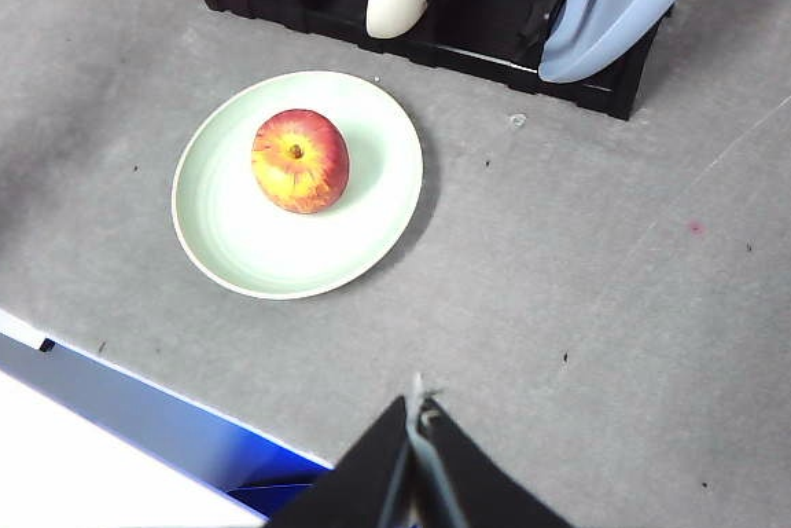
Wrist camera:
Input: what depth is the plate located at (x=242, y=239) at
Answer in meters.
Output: 0.48 m
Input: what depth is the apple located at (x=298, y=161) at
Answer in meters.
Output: 0.44 m
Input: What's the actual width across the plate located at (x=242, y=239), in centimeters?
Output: 20 cm
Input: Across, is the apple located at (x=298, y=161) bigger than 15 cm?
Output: No
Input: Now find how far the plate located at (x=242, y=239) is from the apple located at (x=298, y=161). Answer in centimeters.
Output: 9 cm
